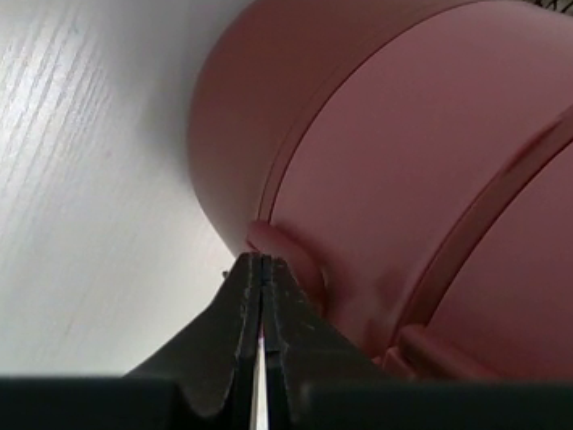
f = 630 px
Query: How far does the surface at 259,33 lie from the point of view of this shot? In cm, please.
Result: 23.4
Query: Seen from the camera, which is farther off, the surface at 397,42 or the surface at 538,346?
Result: surface at 397,42
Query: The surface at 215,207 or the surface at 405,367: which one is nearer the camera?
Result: surface at 405,367
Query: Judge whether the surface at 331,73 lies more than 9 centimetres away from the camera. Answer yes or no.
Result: Yes.
